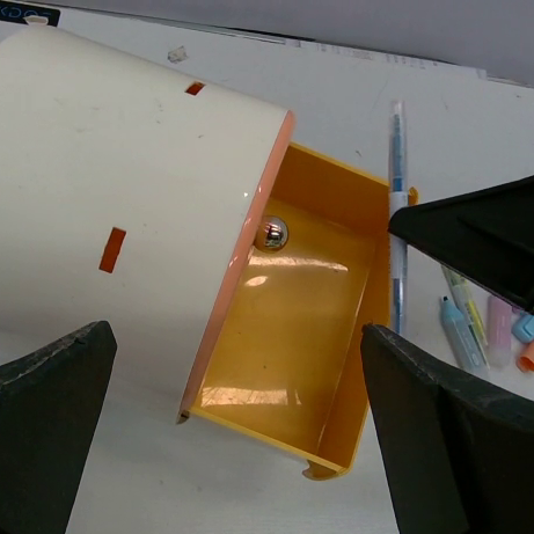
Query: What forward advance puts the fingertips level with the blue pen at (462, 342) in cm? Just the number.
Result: 18.6
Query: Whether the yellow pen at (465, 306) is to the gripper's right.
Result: yes
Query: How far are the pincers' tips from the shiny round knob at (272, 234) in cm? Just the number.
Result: 13.2
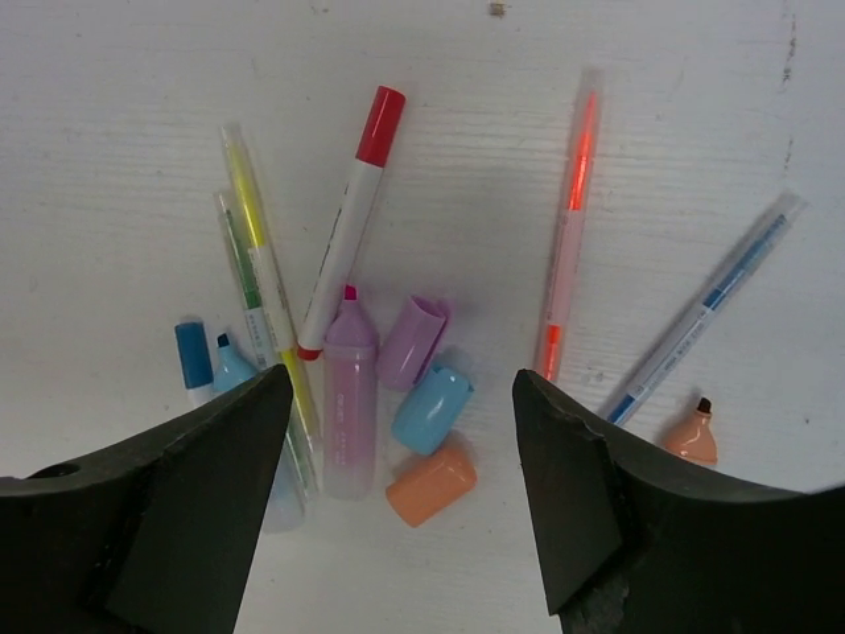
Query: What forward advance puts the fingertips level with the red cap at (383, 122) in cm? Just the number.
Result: 11.6
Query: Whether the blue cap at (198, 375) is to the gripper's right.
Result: no
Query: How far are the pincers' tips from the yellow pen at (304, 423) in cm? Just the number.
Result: 11.7
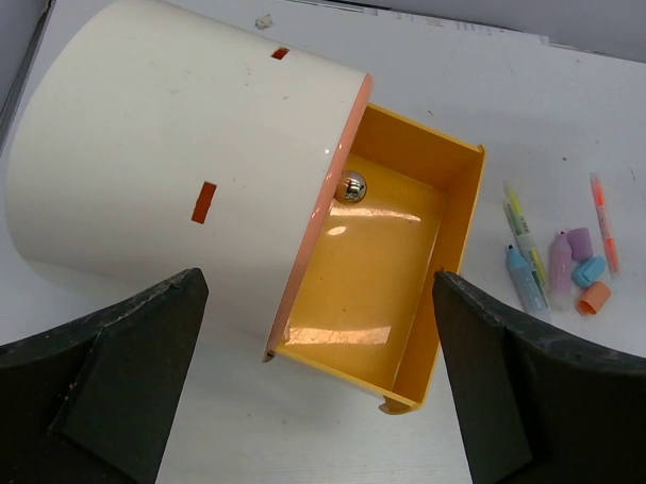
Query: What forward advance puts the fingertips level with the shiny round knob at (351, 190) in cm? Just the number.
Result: 11.0
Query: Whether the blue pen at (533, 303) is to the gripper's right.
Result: yes
